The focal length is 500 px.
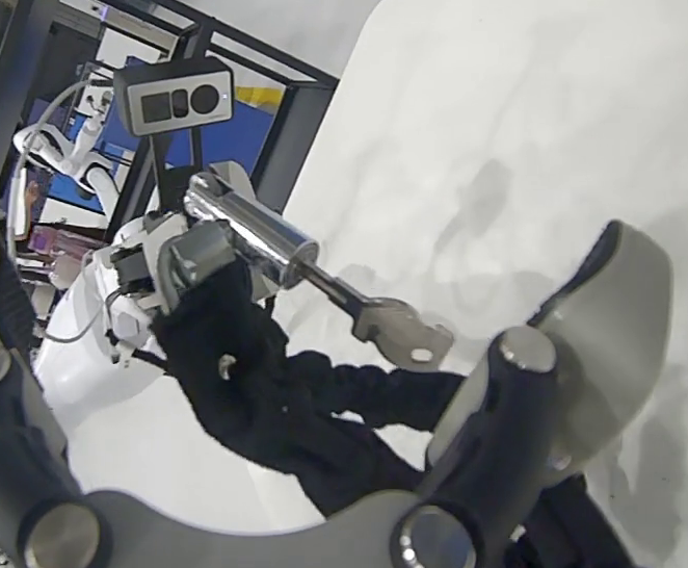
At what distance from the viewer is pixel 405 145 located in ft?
1.690

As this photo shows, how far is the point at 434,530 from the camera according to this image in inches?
2.51

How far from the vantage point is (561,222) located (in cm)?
35.4

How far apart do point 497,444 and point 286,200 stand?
1.188 metres

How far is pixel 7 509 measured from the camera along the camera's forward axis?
0.061m

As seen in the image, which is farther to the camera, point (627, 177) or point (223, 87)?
point (627, 177)

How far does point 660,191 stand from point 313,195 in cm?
41.7

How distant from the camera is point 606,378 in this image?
0.081 m

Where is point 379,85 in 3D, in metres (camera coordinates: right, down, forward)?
(0.041, -0.236, 0.581)

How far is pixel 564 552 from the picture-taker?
8.4cm

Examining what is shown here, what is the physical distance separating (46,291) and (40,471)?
1.275 meters

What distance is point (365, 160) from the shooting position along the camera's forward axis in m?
0.568

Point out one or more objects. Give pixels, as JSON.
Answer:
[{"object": "silver key", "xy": [392, 329]}, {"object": "chrome cylinder", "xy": [246, 230]}]

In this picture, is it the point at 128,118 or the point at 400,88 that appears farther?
the point at 400,88

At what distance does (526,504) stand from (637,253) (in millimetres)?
45

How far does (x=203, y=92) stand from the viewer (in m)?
0.264

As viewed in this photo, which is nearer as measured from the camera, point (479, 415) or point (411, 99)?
point (479, 415)

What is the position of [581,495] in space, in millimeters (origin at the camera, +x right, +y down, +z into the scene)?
(38, 34, 91)
